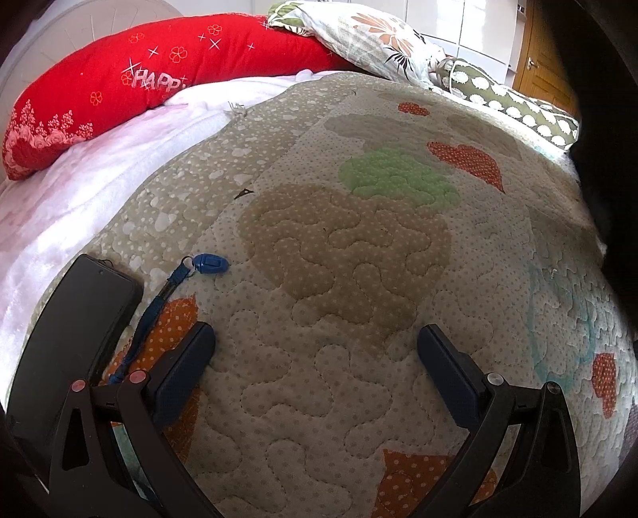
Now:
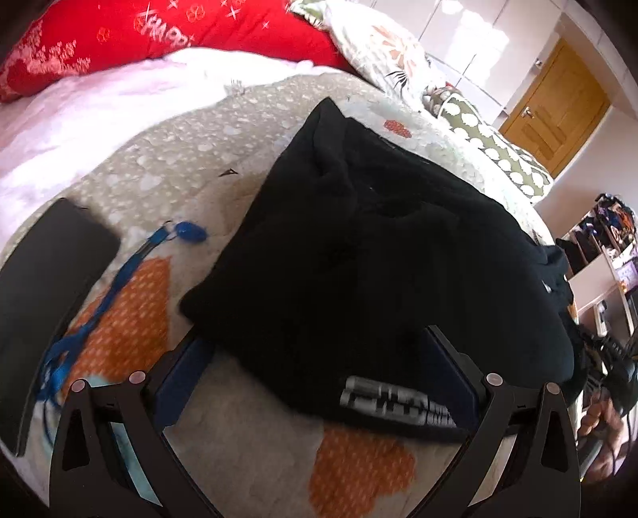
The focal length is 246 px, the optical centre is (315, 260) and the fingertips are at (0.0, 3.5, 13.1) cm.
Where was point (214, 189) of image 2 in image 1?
[231, 214]
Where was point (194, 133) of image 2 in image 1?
[203, 164]
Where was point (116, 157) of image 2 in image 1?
[129, 205]
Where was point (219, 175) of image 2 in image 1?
[234, 198]
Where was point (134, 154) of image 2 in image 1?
[146, 198]
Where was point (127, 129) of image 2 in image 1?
[137, 178]
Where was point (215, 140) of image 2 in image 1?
[226, 165]
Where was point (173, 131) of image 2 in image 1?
[182, 167]
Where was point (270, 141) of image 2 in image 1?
[283, 153]
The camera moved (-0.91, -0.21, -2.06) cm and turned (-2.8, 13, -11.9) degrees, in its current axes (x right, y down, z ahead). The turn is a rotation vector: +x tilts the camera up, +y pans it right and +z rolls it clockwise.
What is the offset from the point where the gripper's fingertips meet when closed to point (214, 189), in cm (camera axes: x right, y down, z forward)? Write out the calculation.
Same point in image 1: (231, 214)
Lens distortion: too large to triangulate
Depth by eye ≈ 15.4 cm
Right of the camera ≈ -6.9 cm
Down from the camera ≈ -4.9 cm
Offset = (right, down, depth) - fingertips = (-6.9, -4.9, 15.4) - (0.0, 3.5, 13.1) = (-6.9, -8.4, 2.3) cm
Between the fingers? no
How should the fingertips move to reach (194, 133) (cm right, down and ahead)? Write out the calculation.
Same point in image 1: (203, 164)
Lens distortion: too large to triangulate
Depth by eye ≈ 18.0 cm
Right of the camera ≈ -10.9 cm
Down from the camera ≈ -11.5 cm
Offset = (right, down, depth) - fingertips = (-10.9, -11.5, 18.0) - (0.0, 3.5, 13.1) = (-10.9, -15.0, 4.9) cm
Between the fingers? no
